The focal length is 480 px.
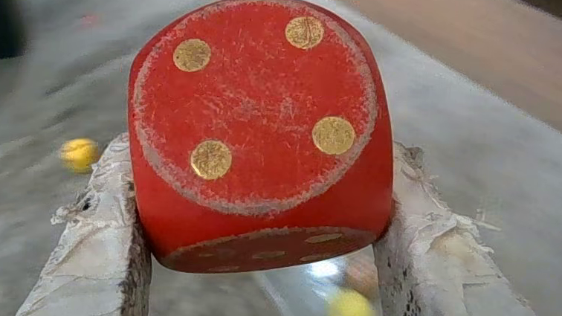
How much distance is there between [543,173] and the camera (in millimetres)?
895

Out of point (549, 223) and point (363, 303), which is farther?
point (549, 223)

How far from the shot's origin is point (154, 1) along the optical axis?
123.6cm

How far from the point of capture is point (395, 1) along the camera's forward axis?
1.220 m

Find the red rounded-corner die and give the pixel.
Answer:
[262, 129]

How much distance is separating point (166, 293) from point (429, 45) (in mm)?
785

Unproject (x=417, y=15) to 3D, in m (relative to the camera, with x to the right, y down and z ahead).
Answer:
(0.313, -0.333, 1.184)

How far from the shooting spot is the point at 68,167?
89.5cm

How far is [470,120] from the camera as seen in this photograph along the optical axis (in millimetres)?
972

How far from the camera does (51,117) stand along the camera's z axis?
0.982m

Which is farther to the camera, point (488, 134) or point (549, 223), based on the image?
point (488, 134)

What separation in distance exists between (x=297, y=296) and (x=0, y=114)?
75.8cm

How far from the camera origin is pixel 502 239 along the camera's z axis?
2.662 ft

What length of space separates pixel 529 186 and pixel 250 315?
0.530 meters

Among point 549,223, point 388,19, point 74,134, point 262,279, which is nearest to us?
point 262,279

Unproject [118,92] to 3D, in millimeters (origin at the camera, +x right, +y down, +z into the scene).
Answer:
(-363, -145, 1024)

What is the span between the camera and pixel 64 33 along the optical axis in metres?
1.162

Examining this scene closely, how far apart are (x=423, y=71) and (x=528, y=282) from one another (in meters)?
0.479
